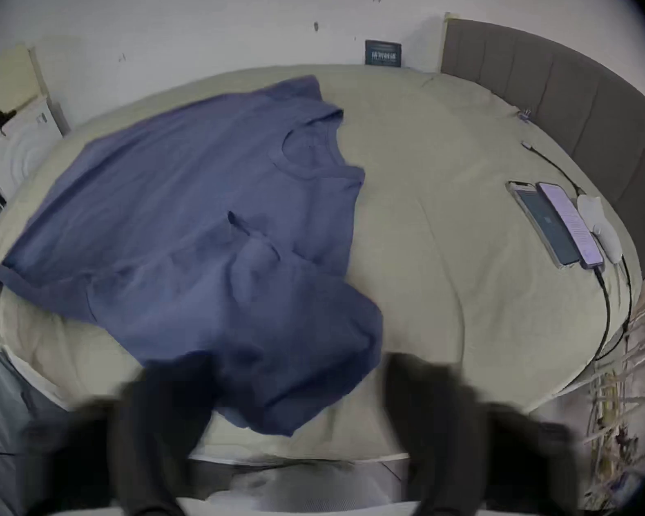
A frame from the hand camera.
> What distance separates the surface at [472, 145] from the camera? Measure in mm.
It's 299 mm away.
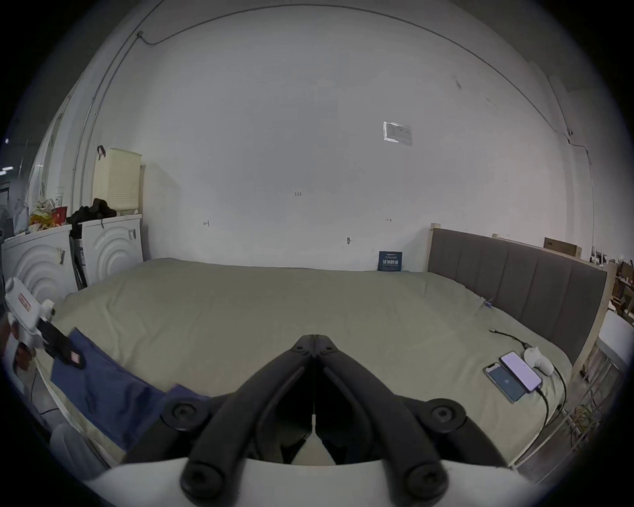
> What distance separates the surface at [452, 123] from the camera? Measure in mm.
It's 1015 mm away.
